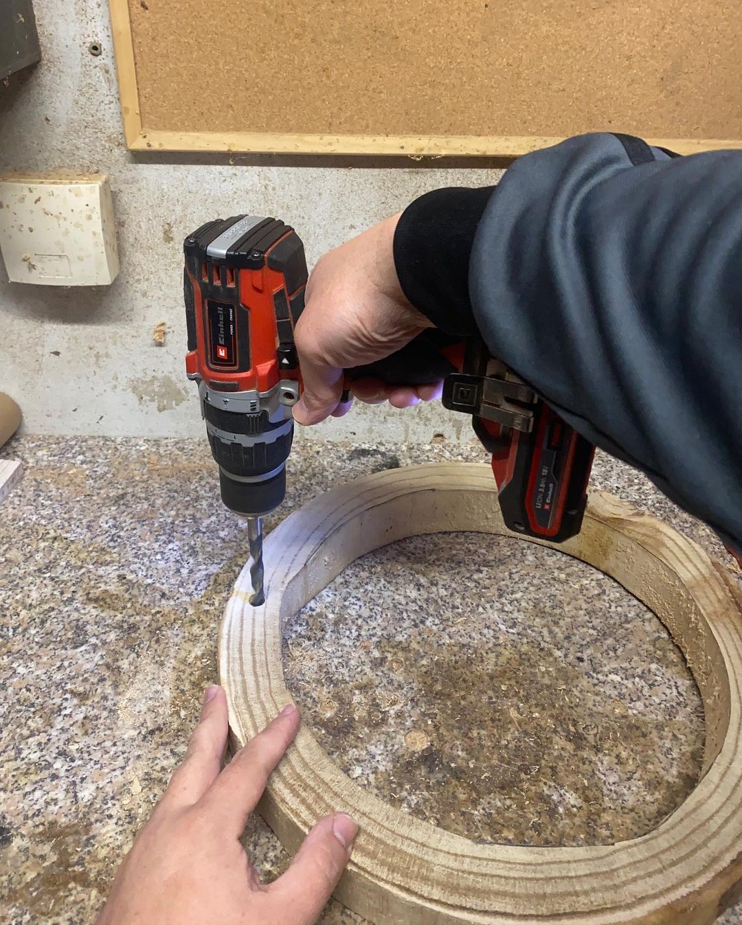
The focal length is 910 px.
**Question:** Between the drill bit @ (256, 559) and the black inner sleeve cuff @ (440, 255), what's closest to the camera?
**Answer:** Pretty sure it's the black inner sleeve cuff.

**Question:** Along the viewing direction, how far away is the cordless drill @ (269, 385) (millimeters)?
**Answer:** I'd estimate 517 millimeters.

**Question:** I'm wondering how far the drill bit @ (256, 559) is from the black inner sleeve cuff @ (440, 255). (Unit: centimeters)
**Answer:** About 25.8 centimeters apart.

